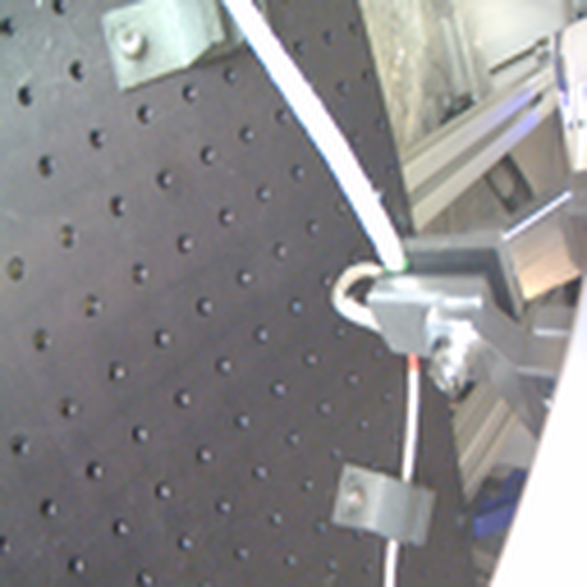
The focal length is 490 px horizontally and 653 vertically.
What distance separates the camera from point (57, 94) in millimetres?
191

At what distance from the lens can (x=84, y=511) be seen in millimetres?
203

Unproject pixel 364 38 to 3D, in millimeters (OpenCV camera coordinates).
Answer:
(48, -126, 299)

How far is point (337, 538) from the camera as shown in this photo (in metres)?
0.296

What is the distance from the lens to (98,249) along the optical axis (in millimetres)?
206

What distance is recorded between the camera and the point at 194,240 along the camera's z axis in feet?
0.767

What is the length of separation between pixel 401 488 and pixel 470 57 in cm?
39.5

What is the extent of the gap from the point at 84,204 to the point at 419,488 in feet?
0.827

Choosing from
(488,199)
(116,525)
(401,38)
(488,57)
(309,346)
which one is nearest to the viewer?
(116,525)

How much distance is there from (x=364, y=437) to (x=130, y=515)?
15.4 cm

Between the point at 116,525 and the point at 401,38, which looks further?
the point at 401,38

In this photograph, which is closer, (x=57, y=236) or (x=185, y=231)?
(x=57, y=236)

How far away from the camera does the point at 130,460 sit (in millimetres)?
216

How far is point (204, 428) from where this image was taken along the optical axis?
23.9 centimetres

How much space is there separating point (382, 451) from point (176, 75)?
219 mm

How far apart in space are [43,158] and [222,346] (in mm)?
112

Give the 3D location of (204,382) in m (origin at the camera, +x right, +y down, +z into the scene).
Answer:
(-0.043, 0.032, 0.239)

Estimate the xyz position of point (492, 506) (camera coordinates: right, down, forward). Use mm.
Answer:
(366, 284, 804)

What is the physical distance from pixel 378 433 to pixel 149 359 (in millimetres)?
162

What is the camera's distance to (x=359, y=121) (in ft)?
0.976

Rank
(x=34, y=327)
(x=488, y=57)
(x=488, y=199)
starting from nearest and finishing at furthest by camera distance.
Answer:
(x=34, y=327) < (x=488, y=57) < (x=488, y=199)

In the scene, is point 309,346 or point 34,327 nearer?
point 34,327

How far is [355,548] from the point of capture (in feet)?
1.006
